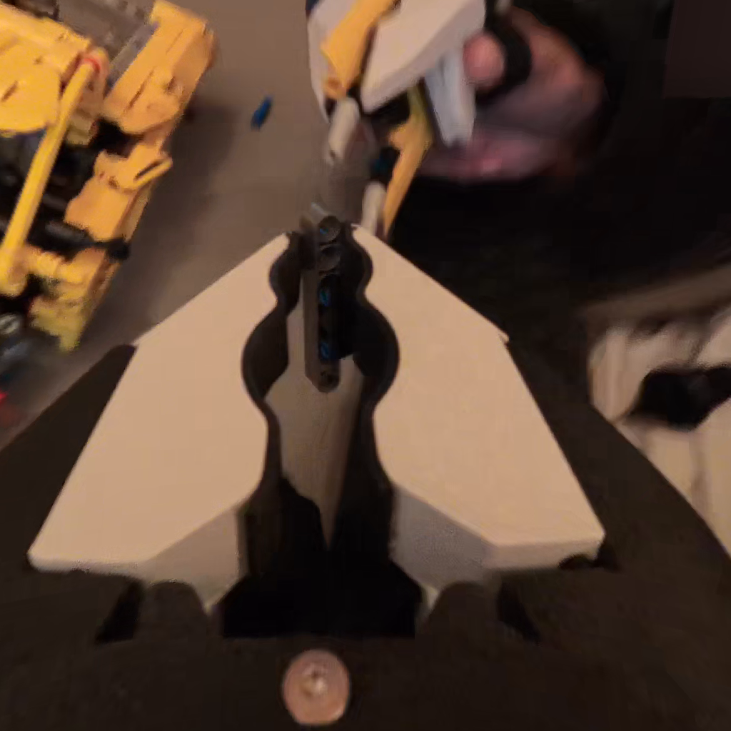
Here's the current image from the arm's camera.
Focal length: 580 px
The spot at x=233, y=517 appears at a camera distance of 7 centimetres.
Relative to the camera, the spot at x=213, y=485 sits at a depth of 7 centimetres.
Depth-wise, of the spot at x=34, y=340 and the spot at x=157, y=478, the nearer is the spot at x=157, y=478.
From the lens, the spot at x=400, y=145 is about 20 centimetres away.
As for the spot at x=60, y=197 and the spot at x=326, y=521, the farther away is the spot at x=326, y=521.
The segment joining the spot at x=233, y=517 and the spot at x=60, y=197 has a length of 15 centimetres.
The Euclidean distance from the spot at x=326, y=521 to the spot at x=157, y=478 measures 15 centimetres.
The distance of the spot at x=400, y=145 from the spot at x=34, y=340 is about 14 centimetres.
